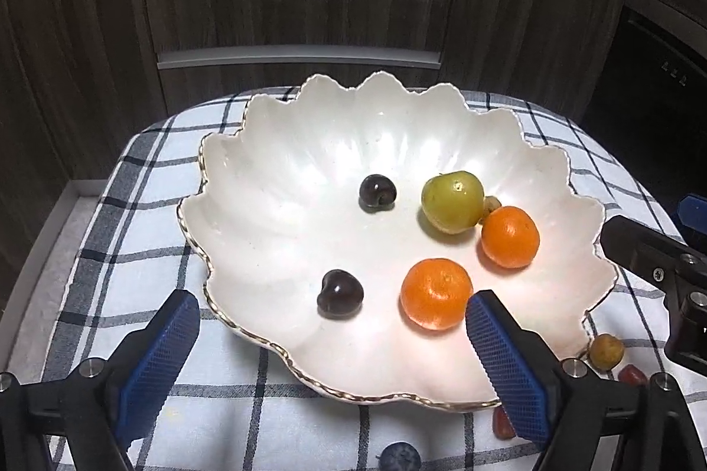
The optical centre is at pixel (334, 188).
Write the position of the dark berry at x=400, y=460 relative to the camera as x, y, z, in m, using the axes x right, y up, z backward.
0.036, -0.137, -0.148

pos of the dark cherry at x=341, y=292 relative to cam, x right, y up, z backward, in m
0.006, -0.057, -0.207

